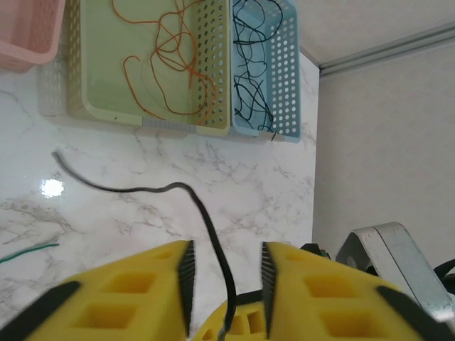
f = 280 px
<question>To keep the part of the pink basket seen at (30, 23) in view, which half of the photo should you cover, the left or right?</question>
<answer>right</answer>
<question>Would the pale green plastic basket seen at (102, 39) be on the right or left hand side of a person facing the camera head-on?</question>
<answer>right</answer>
